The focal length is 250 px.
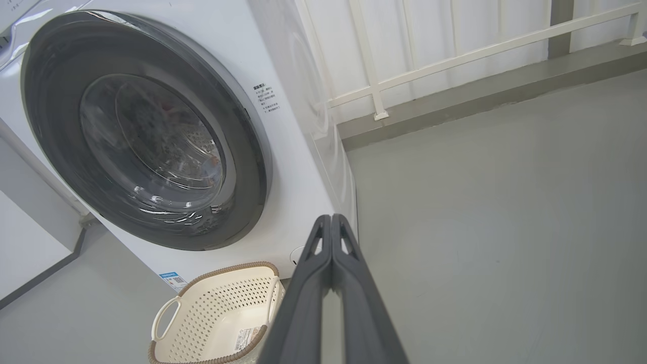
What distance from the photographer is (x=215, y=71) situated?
14.18 inches

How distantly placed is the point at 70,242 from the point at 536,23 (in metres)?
2.636

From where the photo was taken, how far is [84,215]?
1665mm

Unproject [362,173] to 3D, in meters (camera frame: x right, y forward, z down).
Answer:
(0.164, 1.007, -0.025)

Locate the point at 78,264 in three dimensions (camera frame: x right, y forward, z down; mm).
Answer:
(-1356, 1315, 473)

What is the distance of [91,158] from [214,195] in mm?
269

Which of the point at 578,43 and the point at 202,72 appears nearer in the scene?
the point at 202,72

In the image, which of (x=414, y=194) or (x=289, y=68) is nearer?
(x=289, y=68)

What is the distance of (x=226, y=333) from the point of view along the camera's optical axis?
0.614 metres

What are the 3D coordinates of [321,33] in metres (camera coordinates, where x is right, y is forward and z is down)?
(-0.004, 1.055, -0.629)

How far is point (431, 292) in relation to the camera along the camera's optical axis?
20.10 inches

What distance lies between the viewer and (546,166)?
68.7 centimetres

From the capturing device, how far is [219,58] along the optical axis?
0.379 meters

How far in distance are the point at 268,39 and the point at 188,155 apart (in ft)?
1.144

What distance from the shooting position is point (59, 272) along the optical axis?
1324 millimetres

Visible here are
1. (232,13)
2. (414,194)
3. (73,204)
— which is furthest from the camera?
(73,204)

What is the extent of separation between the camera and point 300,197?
20.12 inches

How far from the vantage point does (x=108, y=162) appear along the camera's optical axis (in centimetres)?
52.0

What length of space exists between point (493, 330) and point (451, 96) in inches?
40.56

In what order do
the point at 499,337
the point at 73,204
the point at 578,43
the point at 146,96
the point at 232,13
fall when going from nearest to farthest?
1. the point at 232,13
2. the point at 499,337
3. the point at 146,96
4. the point at 578,43
5. the point at 73,204

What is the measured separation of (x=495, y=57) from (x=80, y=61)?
1457 millimetres

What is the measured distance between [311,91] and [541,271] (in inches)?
23.30

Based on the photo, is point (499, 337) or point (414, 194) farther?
point (414, 194)
